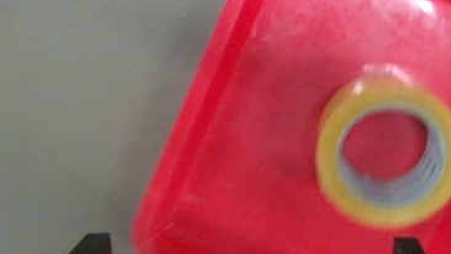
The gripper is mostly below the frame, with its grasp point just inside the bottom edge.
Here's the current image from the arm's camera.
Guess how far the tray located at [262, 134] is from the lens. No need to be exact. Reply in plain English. It's roughly 41 centimeters from the lens.
